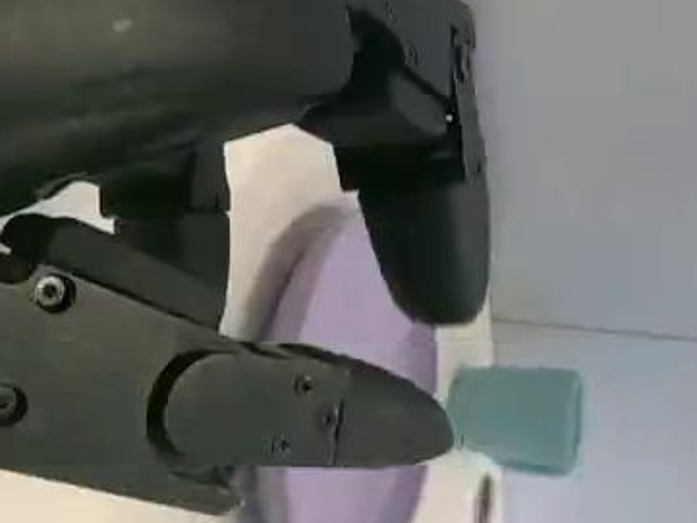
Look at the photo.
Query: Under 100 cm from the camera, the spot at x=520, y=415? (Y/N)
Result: Y.
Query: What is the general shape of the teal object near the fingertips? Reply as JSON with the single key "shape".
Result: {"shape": "rounded rectangle"}
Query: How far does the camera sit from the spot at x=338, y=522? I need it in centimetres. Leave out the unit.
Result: 40.8
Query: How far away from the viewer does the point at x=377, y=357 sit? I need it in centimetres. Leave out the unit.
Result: 43.9
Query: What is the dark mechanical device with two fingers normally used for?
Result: It is a gripper used for grasping and holding objects.
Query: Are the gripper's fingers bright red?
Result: No, they're dark grey or black.
